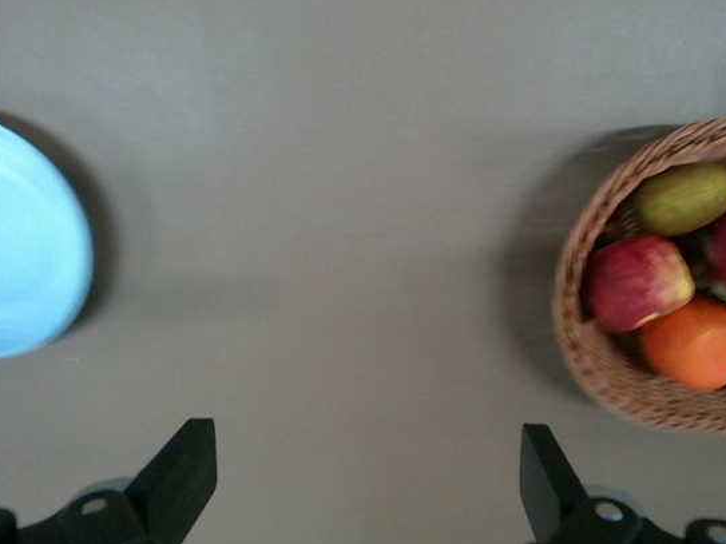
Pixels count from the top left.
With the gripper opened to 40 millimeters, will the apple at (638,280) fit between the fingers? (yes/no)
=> No.
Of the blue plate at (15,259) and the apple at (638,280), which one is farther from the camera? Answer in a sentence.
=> I'd go with the blue plate.
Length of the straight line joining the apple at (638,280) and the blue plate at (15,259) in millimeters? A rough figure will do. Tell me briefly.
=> Approximately 478 millimeters.
